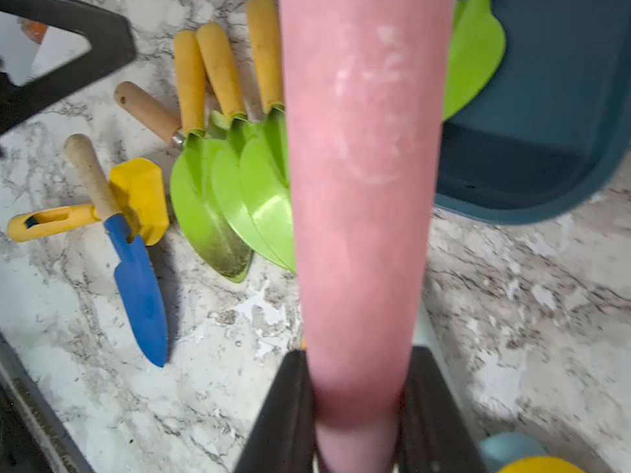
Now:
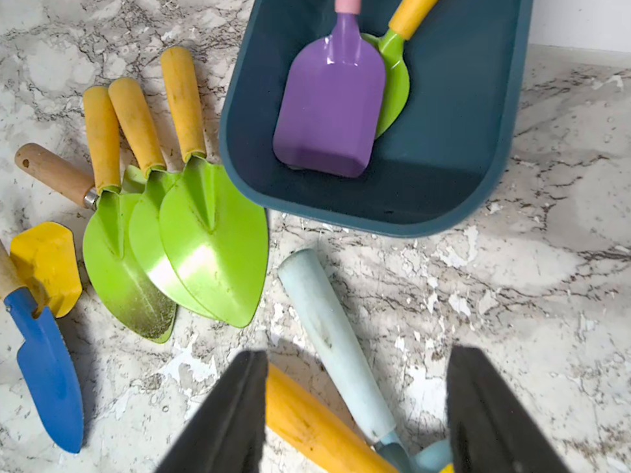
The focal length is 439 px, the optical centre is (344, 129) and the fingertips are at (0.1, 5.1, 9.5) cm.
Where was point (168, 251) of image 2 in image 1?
[246, 199]
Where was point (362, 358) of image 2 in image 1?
[431, 333]
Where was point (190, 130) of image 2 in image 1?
[272, 82]
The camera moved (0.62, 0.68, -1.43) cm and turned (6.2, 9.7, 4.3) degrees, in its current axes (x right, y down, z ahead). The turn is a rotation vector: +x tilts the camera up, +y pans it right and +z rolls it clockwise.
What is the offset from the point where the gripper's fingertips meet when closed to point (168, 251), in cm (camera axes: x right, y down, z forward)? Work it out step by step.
Match in image 1: (246, 199)
Lens distortion: small, but non-square pixels can throw off triangulation
Depth by eye ≈ 29.2 cm
Right of the camera ≈ -11.7 cm
Down from the camera ≈ 7.6 cm
From the fingertips = (right, down, depth) - fingertips = (-11.7, 7.6, 29.2) - (0.1, 5.1, 9.5) = (-11.8, 2.5, 19.7) cm
Between the fingers? no
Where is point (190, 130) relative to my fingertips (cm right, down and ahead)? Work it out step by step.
Match in image 1: (272, 82)
Lens distortion: small
With the camera's turn undone = (272, 82) rotated by (-6.2, -9.7, -4.3) degrees = (192, 137)
Parallax in y = 137 - 130 = 7 px, too small to triangulate
Depth by eye ≈ 32.1 cm
Right of the camera = (x - centre x) × depth / focal length = (190 - 344) × 32.1 / 439 = -11.3 cm
Down from the camera = (y - centre y) × depth / focal length = (130 - 129) × 32.1 / 439 = 0.1 cm
From the fingertips = (right, down, depth) - fingertips = (-11.3, 0.1, 32.1) - (0.1, 5.1, 9.5) = (-11.4, -5.0, 22.6) cm
Between the fingers? no
